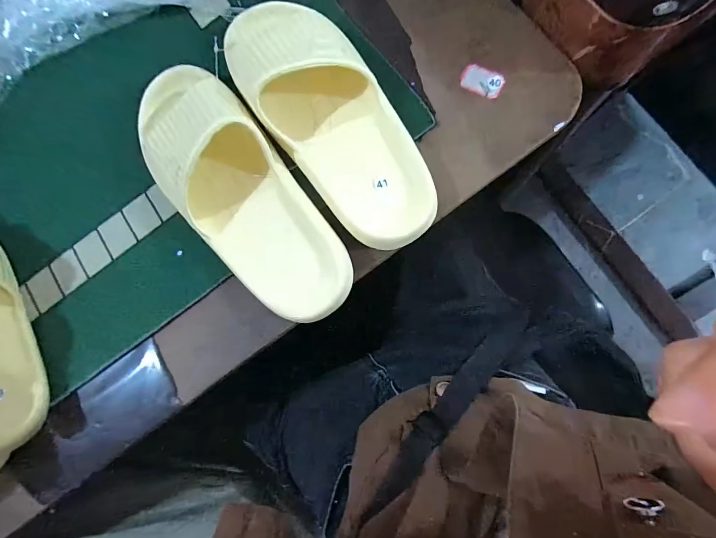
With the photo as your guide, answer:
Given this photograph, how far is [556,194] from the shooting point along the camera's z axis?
95.3 cm

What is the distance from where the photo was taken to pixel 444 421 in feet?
1.030

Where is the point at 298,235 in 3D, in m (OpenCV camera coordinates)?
(-0.051, -0.028, 0.303)

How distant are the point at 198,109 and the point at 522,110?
27.9cm

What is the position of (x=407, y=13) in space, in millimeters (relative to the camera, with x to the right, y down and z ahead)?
(48, -246, 341)

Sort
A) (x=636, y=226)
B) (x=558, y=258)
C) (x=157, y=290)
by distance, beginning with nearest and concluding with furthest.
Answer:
(x=157, y=290) < (x=558, y=258) < (x=636, y=226)

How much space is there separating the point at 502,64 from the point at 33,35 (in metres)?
0.483

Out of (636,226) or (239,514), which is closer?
(239,514)

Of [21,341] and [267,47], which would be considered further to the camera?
[21,341]

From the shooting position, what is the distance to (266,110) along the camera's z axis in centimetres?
27.9

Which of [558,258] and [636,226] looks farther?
[636,226]

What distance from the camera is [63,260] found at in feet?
1.178

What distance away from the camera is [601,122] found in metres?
0.893

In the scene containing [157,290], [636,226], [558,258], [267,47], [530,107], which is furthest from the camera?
[636,226]

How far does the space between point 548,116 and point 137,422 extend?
47.3 cm

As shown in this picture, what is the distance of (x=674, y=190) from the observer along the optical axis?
0.931 meters

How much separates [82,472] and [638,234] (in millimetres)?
1218

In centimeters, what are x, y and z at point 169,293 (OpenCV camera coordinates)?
(-18.6, 2.4, 34.8)

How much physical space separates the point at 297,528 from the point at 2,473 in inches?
11.71

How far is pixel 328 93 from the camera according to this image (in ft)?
1.041

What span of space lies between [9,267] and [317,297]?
1.068 feet

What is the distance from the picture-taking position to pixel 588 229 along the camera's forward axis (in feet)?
3.109

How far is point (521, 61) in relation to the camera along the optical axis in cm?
31.9
